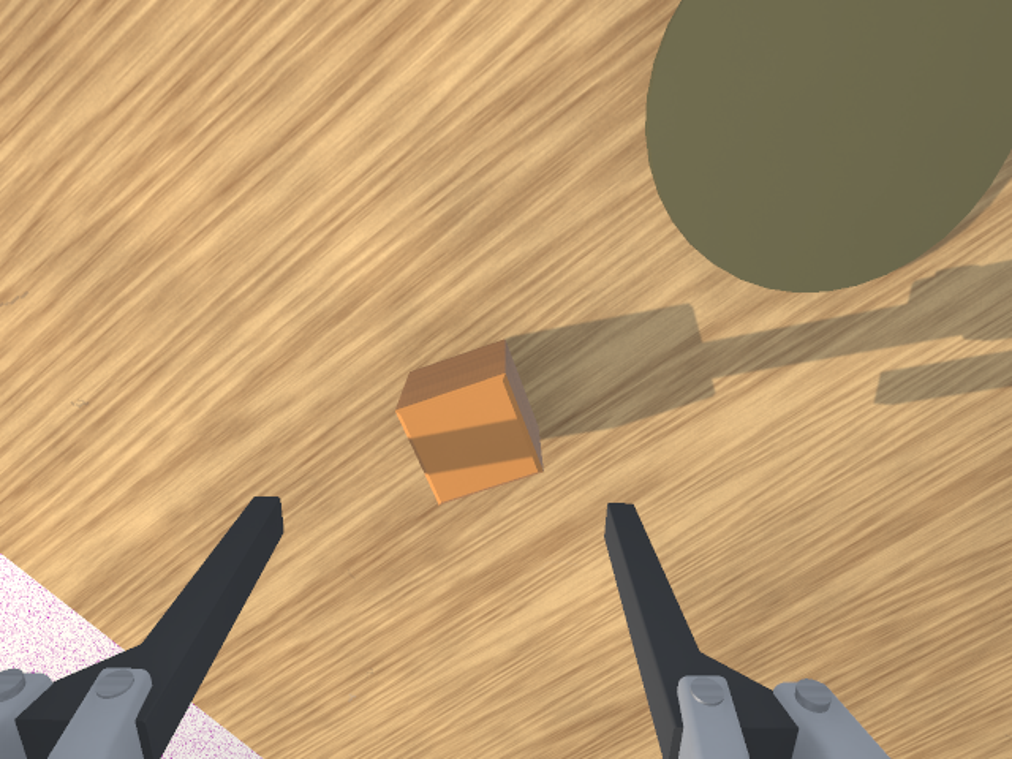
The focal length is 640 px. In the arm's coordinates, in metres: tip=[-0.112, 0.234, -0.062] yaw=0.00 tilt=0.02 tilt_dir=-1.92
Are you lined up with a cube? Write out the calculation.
Cube: at (470, 422)
Going straight down, the gripper lands at: (450, 481)
Error right in the picture ≈ 0.005 m
Error up in the picture ≈ 0.016 m
Picture right, in the arm's axes = (cos(yaw), sin(yaw)) = (cos(0.00), sin(0.00)) = (1.000, 0.000)
Picture up, in the arm's axes = (-sin(yaw), cos(yaw)) = (0.000, 1.000)
Move = error right × picture right + error up × picture up = 0.005 × (1.000, 0.000) + 0.016 × (0.000, 1.000) = (0.005, 0.016) m
New position = tip + move = (-0.112, 0.234) + (0.005, 0.016) = (-0.107, 0.250) m
Distance to move = √(0.005² + 0.016²) = 0.017 m
Lined up (within 0.02 m)? 0.017 < 0.02, so yes
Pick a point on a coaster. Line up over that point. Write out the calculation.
Coaster: at (827, 132)
Going straight down, the gripper lands at: (450, 481)
Error right in the picture ≈ 0.086 m
Error up in the picture ≈ 0.081 m
Picture right, in the arm's axes = (cos(yaw), sin(yaw)) = (cos(0.00), sin(0.00)) = (1.000, 0.000)
Picture up, in the arm's axes = (-sin(yaw), cos(yaw)) = (0.000, 1.000)
Move = error right × picture right + error up × picture up = 0.086 × (1.000, 0.000) + 0.081 × (0.000, 1.000) = (0.086, 0.081) m
New position = tip + move = (-0.112, 0.234) + (0.086, 0.081) = (-0.026, 0.315) m
Distance to move = √(0.086² + 0.081²) = 0.118 m
Lined up before the move (within 0.02 m)? 0.118 ≥ 0.02, so no
